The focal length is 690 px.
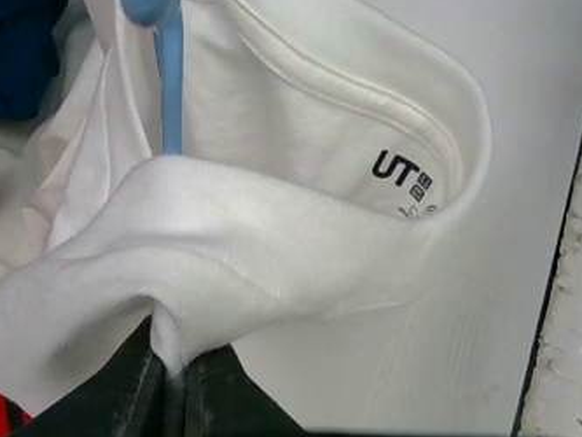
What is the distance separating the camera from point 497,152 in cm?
50.2

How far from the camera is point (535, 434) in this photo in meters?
0.412

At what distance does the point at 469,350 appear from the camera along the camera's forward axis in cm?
42.9

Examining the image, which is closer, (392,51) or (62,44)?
(392,51)

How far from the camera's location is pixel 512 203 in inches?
19.07

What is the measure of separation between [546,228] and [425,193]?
1.009 feet

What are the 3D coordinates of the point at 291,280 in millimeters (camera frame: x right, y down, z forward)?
(0, 11, 125)

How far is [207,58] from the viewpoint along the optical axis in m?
0.184

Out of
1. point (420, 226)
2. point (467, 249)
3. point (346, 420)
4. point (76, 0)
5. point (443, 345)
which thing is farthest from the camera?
point (76, 0)

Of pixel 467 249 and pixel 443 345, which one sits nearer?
pixel 443 345

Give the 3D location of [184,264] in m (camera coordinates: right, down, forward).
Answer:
(-0.018, 0.008, 0.111)

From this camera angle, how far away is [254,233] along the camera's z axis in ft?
0.400

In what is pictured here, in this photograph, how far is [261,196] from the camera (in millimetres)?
124

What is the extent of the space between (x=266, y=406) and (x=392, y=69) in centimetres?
12.5

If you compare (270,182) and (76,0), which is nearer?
(270,182)

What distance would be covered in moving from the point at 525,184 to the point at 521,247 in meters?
0.049

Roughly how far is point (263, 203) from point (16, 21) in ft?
1.304

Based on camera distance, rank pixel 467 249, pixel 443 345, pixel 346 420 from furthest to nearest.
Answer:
1. pixel 467 249
2. pixel 443 345
3. pixel 346 420

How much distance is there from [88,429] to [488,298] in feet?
1.300

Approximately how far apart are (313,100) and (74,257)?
0.094 metres

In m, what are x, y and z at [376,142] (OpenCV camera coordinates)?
(0.024, -0.022, 0.203)

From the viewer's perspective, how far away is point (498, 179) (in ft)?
1.614

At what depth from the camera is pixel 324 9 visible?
0.190 m
